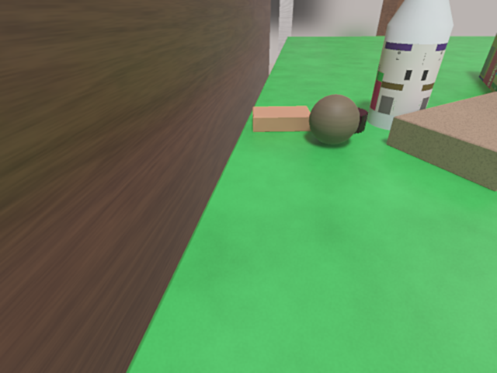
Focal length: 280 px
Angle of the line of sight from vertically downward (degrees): 57
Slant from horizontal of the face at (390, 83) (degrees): 90
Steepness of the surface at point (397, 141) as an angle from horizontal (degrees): 90
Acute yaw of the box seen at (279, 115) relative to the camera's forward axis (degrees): 89
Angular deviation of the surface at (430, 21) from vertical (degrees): 27
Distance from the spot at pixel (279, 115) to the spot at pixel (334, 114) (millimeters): 64
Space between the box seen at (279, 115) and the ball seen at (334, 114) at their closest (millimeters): 9
